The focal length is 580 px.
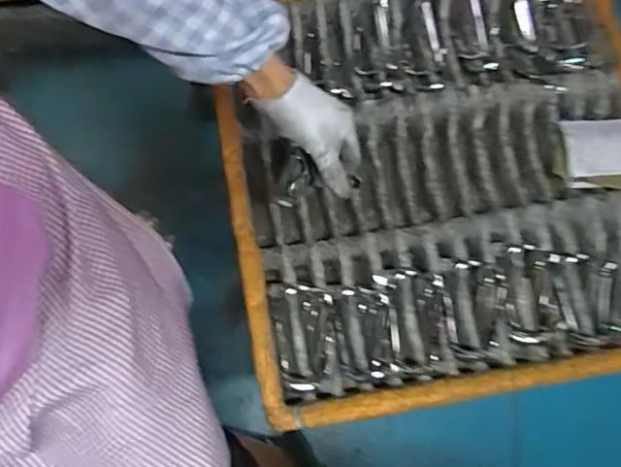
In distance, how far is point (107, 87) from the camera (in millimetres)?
1268

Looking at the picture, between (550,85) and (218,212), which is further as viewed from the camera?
(218,212)

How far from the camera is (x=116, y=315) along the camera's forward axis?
489mm

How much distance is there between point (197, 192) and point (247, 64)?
0.831 m

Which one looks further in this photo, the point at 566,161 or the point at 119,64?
the point at 119,64

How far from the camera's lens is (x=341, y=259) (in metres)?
0.688

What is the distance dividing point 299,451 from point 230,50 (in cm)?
86.8

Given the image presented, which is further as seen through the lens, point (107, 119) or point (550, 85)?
point (107, 119)

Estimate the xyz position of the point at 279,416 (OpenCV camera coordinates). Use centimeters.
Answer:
(-3.4, 19.5, 63.4)

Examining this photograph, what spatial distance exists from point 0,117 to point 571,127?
26.24 inches

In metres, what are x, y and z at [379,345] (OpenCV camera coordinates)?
(0.081, 0.131, 0.701)

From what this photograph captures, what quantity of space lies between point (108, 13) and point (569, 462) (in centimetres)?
138.7

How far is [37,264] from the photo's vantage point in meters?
0.440

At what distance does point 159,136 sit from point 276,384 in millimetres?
795

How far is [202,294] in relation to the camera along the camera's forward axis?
121.5 cm

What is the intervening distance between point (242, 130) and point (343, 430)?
72.0 centimetres

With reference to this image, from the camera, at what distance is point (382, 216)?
0.733 m

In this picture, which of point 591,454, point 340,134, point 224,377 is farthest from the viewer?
point 591,454

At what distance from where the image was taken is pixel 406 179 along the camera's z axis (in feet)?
2.443

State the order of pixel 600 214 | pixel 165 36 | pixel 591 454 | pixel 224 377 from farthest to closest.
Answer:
pixel 591 454 > pixel 224 377 > pixel 600 214 > pixel 165 36

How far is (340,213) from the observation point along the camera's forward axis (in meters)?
0.731

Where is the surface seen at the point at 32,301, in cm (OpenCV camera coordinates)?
(-21.4, 5.2, 43.6)

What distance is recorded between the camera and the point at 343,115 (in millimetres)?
524
